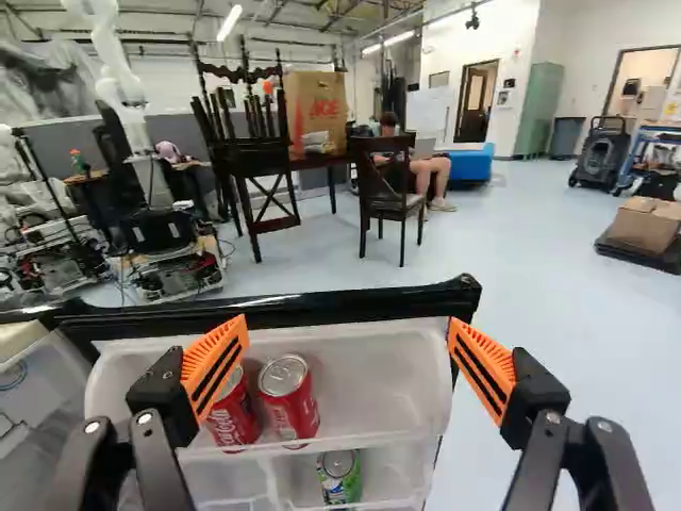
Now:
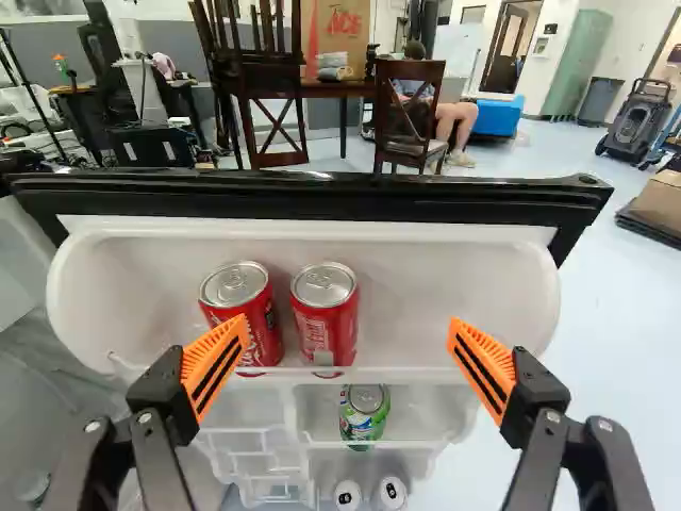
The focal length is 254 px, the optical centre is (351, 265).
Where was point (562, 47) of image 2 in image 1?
[522, 97]
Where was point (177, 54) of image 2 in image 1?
[181, 140]
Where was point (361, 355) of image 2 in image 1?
[323, 426]
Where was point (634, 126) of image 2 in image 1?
[600, 157]
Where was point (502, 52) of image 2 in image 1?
[470, 107]
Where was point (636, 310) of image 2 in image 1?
[628, 337]
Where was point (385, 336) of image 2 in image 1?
[342, 408]
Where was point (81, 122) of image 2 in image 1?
[93, 207]
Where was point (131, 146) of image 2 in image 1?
[139, 229]
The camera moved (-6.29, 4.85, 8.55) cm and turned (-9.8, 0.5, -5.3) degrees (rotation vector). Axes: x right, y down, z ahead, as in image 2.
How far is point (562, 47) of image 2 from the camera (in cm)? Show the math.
In image 1: (522, 97)
Lens distortion: too large to triangulate
Depth ≈ 482.9 cm
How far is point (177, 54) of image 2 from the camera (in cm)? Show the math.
In image 1: (181, 140)
Lens distortion: small
Without the rotation = (181, 140) rotated by (9.8, -0.5, 5.3) degrees = (174, 61)
Parallax in y = 61 - 54 = 7 px, too small to triangulate
Depth ≈ 239.1 cm
